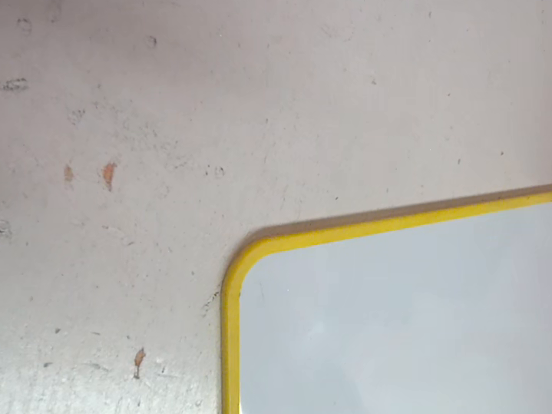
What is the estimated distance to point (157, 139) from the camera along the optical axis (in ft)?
0.567

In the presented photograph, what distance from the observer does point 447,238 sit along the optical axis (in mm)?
269

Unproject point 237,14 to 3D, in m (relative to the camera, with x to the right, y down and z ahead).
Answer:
(-0.013, -0.060, 0.183)

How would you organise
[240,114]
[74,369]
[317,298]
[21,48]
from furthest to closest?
1. [317,298]
2. [240,114]
3. [74,369]
4. [21,48]

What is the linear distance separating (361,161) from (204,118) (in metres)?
0.076

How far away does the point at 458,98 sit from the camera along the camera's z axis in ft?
0.836

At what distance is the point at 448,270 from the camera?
275 millimetres

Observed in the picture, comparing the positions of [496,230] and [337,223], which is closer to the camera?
[337,223]

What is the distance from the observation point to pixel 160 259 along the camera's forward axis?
0.180 metres

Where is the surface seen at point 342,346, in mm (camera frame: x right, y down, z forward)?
(31, 62, 239)

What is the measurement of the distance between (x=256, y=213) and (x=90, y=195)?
6.3cm

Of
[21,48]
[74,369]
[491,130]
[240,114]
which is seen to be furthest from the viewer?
[491,130]

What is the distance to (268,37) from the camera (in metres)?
0.191

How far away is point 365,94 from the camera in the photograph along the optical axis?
0.221 m

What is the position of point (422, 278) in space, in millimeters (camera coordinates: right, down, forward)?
(75, 36, 264)

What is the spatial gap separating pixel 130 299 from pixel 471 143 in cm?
18.4

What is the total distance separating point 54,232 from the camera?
15.8cm

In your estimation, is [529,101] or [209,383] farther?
[529,101]

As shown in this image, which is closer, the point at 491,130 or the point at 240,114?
the point at 240,114

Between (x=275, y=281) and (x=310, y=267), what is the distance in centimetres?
1.8

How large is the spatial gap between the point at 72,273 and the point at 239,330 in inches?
2.74

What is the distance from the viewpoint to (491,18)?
25.9 centimetres

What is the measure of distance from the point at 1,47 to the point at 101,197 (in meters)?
0.047
